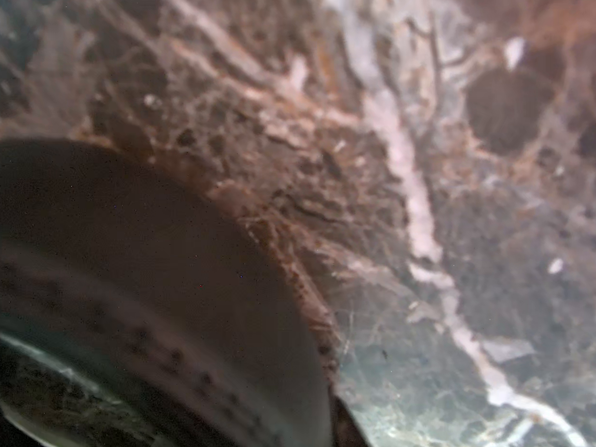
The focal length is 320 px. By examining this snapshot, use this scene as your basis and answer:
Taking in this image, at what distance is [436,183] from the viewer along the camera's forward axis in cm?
7.1

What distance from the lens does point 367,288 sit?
8.2 centimetres

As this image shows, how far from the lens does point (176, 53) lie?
0.06 meters

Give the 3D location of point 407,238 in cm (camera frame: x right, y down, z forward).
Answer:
(2.4, 0.3, 7.7)

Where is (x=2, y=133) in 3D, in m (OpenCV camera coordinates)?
(-0.063, -0.018, 0.061)

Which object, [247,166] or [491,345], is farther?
[491,345]

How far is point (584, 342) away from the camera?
0.09 m

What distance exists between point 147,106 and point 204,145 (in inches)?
0.51

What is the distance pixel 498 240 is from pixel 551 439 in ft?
0.24

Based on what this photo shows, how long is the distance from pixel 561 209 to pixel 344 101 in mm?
51

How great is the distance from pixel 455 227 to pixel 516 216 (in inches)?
0.48

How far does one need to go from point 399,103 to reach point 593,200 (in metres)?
0.05

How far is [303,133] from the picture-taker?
0.07 metres

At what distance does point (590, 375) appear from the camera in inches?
3.85

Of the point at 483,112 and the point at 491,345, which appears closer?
the point at 483,112

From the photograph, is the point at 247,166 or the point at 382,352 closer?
the point at 247,166

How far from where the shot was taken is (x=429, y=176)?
7.1 cm

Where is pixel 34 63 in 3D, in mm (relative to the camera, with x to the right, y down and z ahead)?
(-51, -29, 56)

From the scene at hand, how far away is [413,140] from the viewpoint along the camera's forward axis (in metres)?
0.07

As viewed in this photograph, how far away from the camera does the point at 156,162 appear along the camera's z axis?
0.216 ft

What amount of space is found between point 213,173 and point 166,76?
20mm
